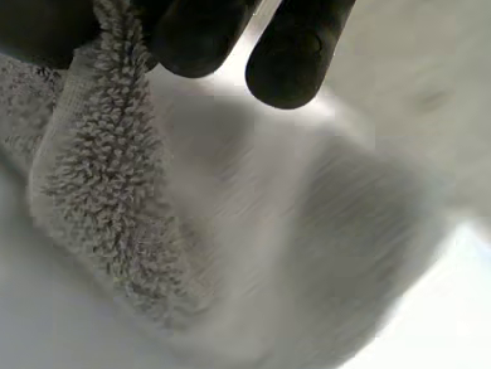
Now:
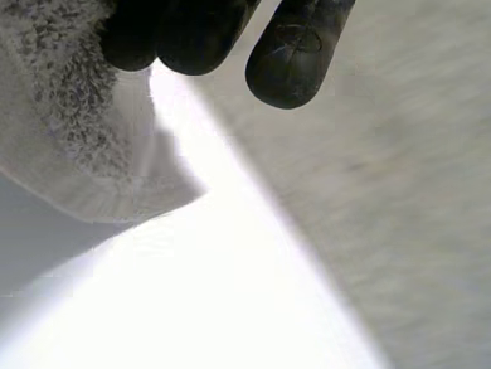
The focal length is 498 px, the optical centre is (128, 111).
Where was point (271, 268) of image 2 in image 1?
out of view
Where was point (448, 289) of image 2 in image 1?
out of view
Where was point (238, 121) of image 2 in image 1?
[453, 182]
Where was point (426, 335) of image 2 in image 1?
out of view
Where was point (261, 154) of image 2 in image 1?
out of view
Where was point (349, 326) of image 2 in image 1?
out of view
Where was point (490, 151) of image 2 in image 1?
out of view
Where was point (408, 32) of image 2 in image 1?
out of view
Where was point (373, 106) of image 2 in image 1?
out of view
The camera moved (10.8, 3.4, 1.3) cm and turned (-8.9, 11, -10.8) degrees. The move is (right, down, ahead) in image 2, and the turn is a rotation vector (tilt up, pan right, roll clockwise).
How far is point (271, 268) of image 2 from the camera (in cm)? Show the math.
In image 1: out of view, so can't triangulate
Estimated depth ≈ 51.1 cm
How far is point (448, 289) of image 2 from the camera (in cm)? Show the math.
In image 1: out of view, so can't triangulate
Estimated depth ≈ 54.5 cm
